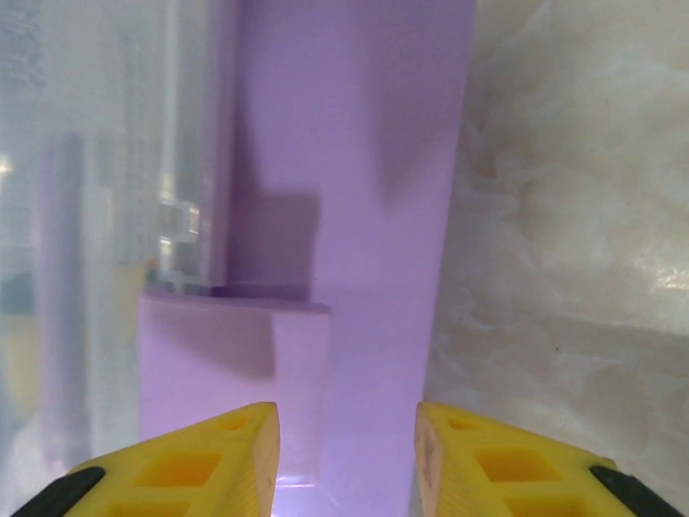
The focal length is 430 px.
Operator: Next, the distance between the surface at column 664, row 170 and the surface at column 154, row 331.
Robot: 0.146 m
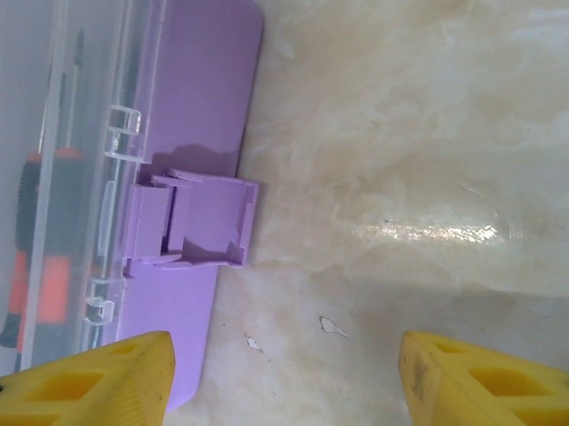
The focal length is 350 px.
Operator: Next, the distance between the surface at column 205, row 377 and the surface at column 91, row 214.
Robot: 0.133 m
